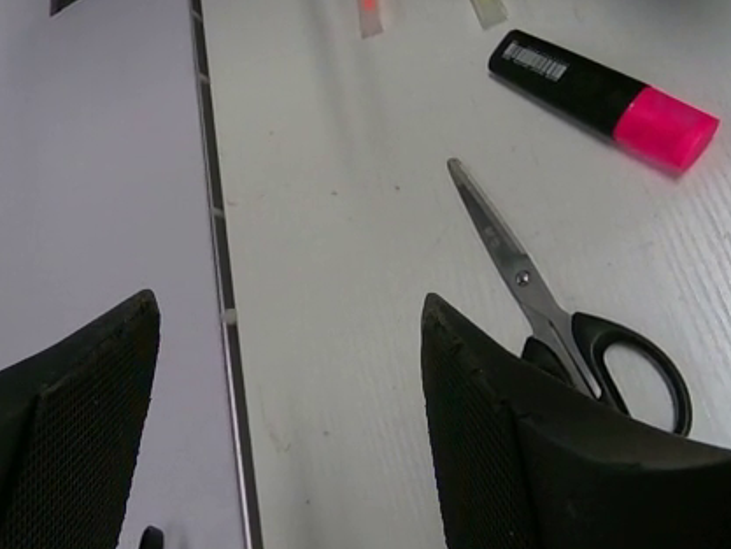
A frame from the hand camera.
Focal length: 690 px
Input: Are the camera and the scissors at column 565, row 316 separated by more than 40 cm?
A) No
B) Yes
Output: A
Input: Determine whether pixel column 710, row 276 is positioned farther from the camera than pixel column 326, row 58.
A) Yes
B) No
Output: B
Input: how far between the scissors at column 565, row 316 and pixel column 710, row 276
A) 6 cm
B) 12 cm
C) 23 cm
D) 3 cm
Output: A
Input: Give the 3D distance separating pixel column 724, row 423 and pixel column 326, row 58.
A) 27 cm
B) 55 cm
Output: A
